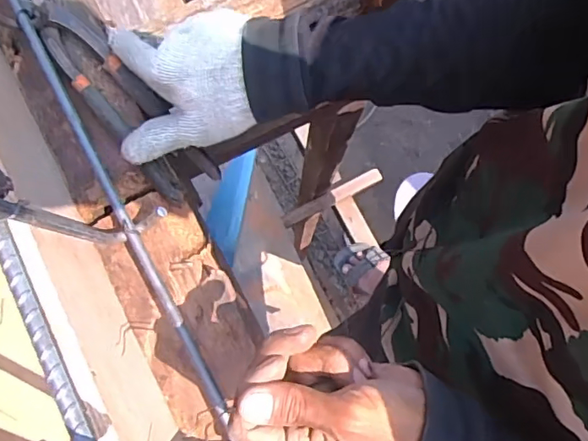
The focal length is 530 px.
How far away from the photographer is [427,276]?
37.7 cm

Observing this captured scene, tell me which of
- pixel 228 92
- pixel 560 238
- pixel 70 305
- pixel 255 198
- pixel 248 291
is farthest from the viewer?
pixel 255 198

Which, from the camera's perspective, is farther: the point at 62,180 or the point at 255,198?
the point at 255,198

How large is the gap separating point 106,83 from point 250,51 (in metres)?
0.156

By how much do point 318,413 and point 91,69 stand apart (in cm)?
33.8

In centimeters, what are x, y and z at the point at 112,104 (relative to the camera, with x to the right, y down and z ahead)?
(-15.3, -9.8, 44.1)

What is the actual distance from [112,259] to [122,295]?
0.096 feet

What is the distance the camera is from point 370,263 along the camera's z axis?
1.296 m

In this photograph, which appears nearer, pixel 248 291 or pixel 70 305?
pixel 70 305

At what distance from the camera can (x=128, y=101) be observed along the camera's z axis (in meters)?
0.436

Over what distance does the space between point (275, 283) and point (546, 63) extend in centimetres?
97.5

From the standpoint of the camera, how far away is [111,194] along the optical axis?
395mm

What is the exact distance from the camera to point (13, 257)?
26.6 cm

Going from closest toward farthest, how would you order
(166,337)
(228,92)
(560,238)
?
(560,238) < (228,92) < (166,337)

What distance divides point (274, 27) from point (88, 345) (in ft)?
0.794

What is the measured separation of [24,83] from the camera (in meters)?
0.445

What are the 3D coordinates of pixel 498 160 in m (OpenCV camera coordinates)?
(0.133, -0.039, 0.345)

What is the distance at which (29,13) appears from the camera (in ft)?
1.396

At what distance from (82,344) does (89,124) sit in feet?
0.661

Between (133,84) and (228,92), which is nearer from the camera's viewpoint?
(228,92)

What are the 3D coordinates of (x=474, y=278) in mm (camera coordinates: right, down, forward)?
(105, 34, 308)

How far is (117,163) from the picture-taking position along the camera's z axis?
43.2 cm

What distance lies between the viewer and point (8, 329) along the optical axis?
306 millimetres
